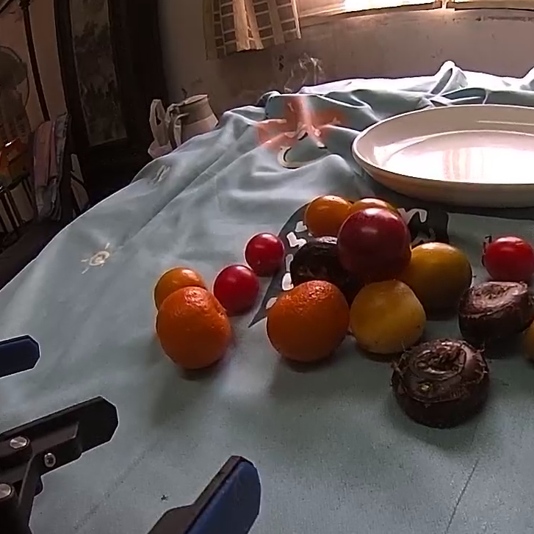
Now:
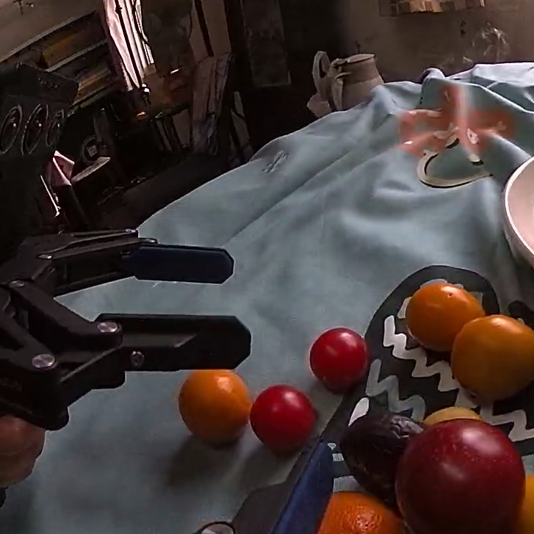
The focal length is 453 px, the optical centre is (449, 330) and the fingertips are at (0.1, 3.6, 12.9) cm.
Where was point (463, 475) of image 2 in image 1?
[376, 230]
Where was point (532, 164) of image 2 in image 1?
[368, 131]
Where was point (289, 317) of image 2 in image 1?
[213, 252]
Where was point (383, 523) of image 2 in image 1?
[329, 288]
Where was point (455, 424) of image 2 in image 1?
[364, 209]
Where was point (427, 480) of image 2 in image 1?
[355, 237]
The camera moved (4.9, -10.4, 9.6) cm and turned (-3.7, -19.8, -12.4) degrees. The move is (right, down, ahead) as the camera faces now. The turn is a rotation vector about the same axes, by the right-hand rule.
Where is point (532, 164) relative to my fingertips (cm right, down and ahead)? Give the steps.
In image 1: (368, 131)
Lens distortion: too large to triangulate
Estimated depth ~ 30.5 cm
Right of the camera ~ 5.9 cm
Down from the camera ~ -11.9 cm
Offset = (right, down, depth) - fingertips = (5.9, -11.9, 30.5) - (0.1, 3.6, 12.9) = (5.8, -15.5, 17.6) cm
If I closed now, would that point be between the fingertips? no
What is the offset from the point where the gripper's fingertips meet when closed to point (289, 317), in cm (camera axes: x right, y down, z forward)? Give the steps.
In image 1: (213, 252)
Lens distortion: too large to triangulate
Estimated depth ~ 26.7 cm
Right of the camera ~ -9.9 cm
Down from the camera ~ -0.8 cm
Offset = (right, down, depth) - fingertips = (-9.9, -0.8, 26.7) - (0.1, 3.6, 12.9) = (-10.0, -4.4, 13.8) cm
If I closed now, would that point be between the fingertips? no
